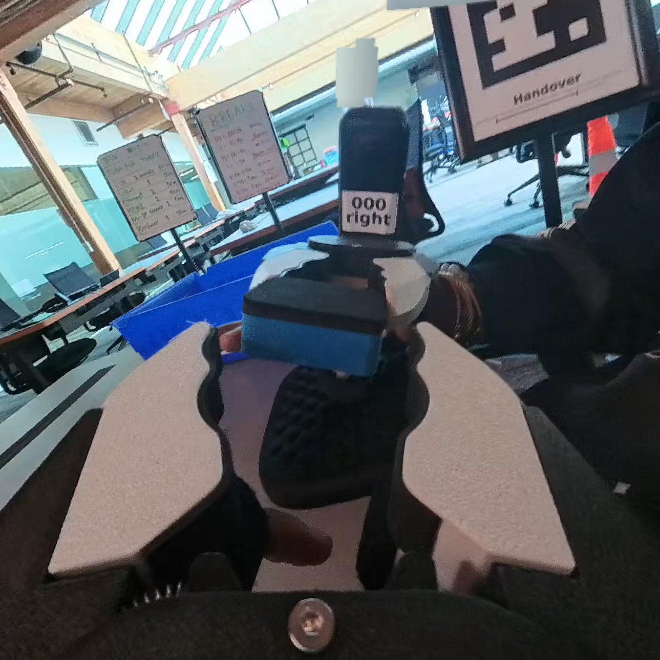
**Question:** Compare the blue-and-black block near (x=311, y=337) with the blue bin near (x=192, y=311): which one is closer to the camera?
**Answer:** blue-and-black block

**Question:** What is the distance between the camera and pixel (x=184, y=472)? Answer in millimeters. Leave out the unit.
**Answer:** 72

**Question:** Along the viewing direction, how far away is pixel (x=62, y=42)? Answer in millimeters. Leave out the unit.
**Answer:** 4912

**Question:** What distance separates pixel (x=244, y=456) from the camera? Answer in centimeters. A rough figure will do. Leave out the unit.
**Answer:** 31

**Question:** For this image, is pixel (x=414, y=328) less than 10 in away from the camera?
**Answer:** Yes.

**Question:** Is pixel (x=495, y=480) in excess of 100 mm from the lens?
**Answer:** No.

